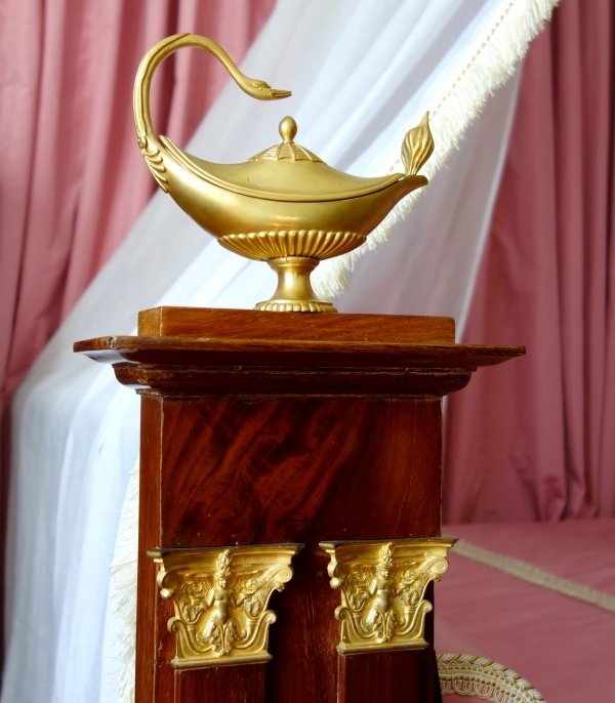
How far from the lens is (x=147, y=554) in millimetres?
540

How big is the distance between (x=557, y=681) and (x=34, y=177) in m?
1.39

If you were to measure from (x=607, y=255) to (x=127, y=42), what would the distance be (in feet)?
4.42

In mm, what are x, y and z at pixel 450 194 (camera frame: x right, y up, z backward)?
(214, 235, -1185)

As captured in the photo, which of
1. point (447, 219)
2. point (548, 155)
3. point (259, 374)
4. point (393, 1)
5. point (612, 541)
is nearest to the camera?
point (259, 374)

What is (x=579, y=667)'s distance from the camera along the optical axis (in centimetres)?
100

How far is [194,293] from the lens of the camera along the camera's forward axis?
3.53 ft

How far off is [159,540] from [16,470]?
3.73 ft

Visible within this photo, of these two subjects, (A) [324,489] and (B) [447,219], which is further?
(B) [447,219]

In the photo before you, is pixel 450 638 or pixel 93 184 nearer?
pixel 450 638

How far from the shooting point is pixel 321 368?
0.54 meters

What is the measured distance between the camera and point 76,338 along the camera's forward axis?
4.98ft

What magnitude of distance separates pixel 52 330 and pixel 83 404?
2.14 ft

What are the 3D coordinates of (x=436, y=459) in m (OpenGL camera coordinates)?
(0.10, -0.08, -0.59)

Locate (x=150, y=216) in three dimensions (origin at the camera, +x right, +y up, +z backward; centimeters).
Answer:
(-30, 25, -150)

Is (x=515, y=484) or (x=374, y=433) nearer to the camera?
(x=374, y=433)

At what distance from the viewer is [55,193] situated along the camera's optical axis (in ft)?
5.68

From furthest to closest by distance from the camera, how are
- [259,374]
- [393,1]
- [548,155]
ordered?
[548,155]
[393,1]
[259,374]

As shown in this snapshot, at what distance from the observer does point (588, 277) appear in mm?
2143

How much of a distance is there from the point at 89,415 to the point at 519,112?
1491 mm

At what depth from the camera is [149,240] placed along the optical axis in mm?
1462

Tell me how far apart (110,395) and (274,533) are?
0.63 metres

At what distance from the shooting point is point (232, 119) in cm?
135
